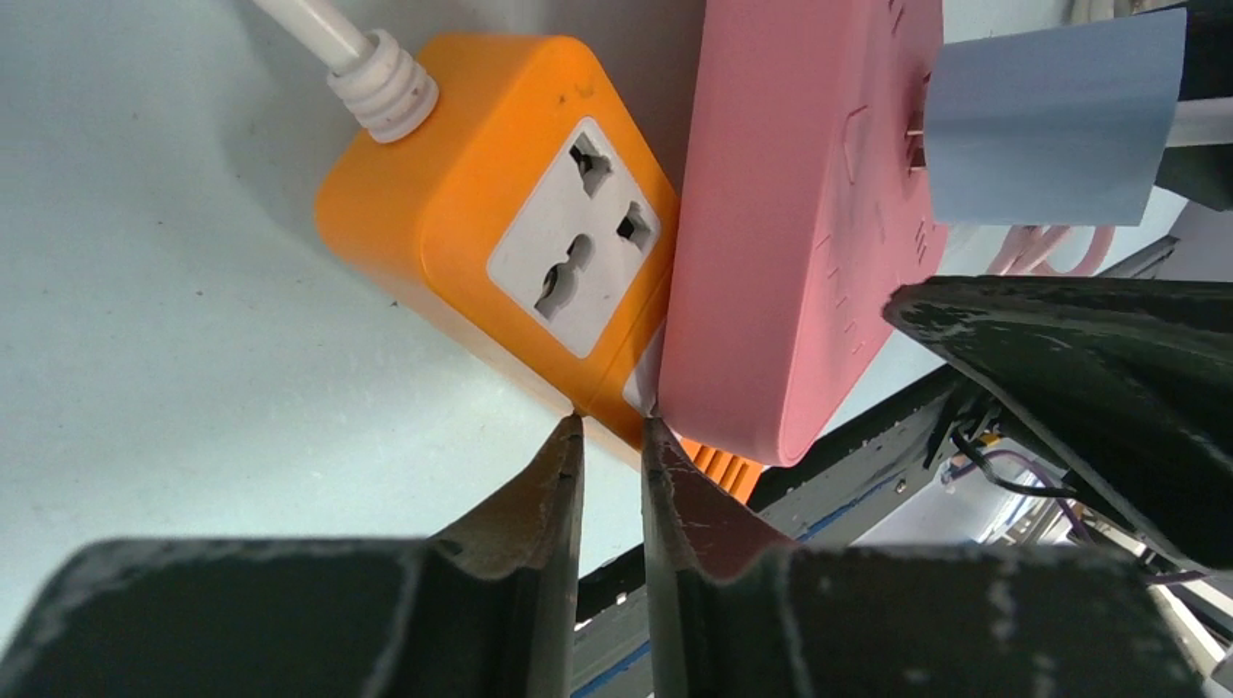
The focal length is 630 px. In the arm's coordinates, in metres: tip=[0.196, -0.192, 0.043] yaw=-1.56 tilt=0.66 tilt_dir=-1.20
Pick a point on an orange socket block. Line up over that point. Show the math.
Orange socket block: at (425, 197)
Where the gripper would land: (537, 354)
Offset right in the image ≈ -0.034 m
Offset up in the image ≈ 0.069 m
Image right, in the arm's axes = (cos(yaw), sin(yaw)) = (cos(-1.56), sin(-1.56)) = (0.011, -1.000)
Image up, in the arm's axes = (-sin(yaw), cos(yaw)) = (1.000, 0.011)
Move = offset right × image right + offset up × image up = -0.034 × (0.011, -1.000) + 0.069 × (1.000, 0.011) = (0.069, 0.035) m
Goal = tip + move = (0.196, -0.192) + (0.069, 0.035) = (0.265, -0.157) m
Distance to move = √(0.069² + 0.035²) = 0.077 m
Lined up before the move (within 0.02 m)? 0.077 ≥ 0.02, so no
